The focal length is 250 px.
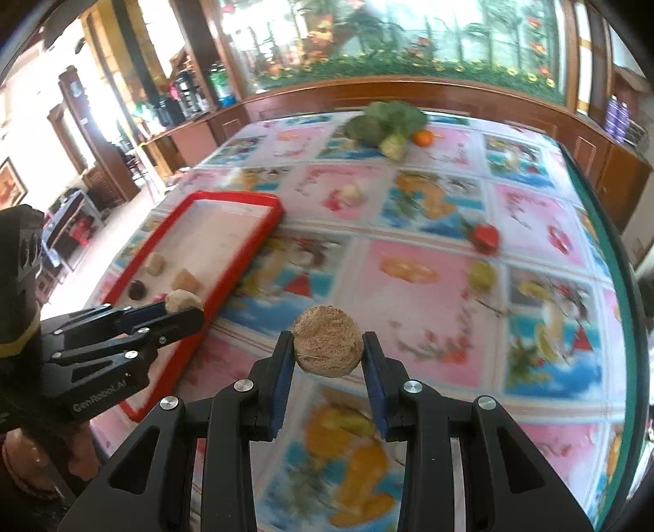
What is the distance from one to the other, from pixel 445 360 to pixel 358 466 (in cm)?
10.0

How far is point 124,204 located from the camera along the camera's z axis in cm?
276.7

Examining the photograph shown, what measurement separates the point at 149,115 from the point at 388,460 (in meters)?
2.14

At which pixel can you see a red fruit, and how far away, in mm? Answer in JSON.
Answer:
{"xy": [485, 238], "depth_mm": 197}

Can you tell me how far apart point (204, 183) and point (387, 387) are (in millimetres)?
492

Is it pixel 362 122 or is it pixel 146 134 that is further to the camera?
pixel 146 134

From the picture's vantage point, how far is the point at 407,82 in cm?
83.5

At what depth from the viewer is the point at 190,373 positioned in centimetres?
20.1

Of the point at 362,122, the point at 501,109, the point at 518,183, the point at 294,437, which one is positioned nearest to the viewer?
the point at 294,437

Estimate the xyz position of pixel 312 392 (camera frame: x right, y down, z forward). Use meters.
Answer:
(-0.010, 0.090, 0.174)

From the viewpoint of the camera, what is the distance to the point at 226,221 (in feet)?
1.08

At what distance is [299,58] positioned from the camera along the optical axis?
93.2 centimetres

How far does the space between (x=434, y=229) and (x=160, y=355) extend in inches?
12.60

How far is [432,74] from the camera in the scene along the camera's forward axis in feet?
2.59

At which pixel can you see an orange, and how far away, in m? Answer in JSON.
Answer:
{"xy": [422, 138], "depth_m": 0.340}

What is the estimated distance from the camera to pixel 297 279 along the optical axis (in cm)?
24.2

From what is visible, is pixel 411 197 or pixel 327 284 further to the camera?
pixel 411 197

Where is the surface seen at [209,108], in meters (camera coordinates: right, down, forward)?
(-0.733, -1.044, 1.225)

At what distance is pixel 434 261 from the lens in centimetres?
22.1

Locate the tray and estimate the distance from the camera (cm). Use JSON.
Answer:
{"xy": [245, 246], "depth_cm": 24.6}
